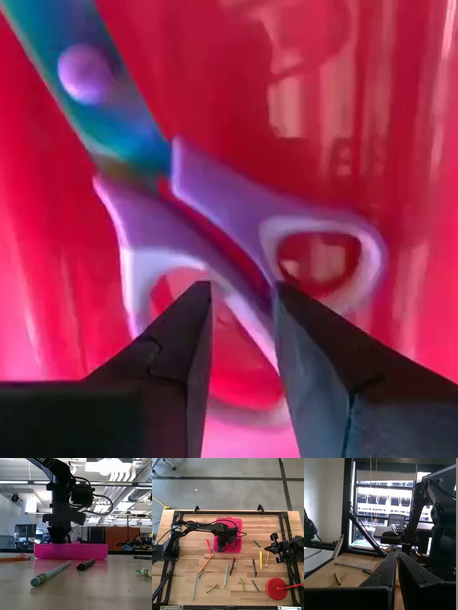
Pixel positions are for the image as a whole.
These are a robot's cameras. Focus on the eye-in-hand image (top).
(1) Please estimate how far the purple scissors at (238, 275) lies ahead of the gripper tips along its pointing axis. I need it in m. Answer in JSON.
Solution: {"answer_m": 0.012}
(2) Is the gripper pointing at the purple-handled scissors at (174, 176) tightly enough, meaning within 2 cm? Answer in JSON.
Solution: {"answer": false}
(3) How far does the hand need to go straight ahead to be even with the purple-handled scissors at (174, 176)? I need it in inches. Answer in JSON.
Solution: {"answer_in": 0.6}
